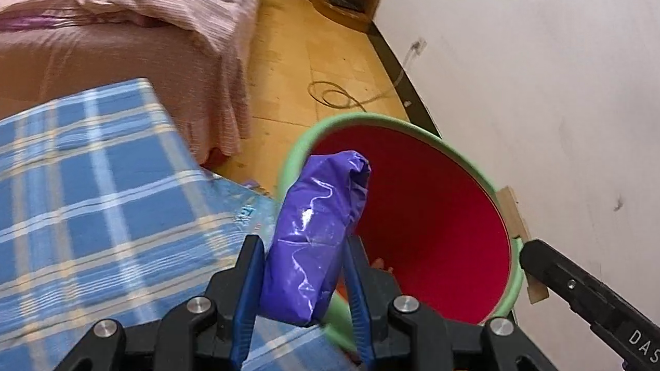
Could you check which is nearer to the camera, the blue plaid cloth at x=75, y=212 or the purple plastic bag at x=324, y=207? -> In the depth comparison of the blue plaid cloth at x=75, y=212 and the purple plastic bag at x=324, y=207, the closer one is the purple plastic bag.
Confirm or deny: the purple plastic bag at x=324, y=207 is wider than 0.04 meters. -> No
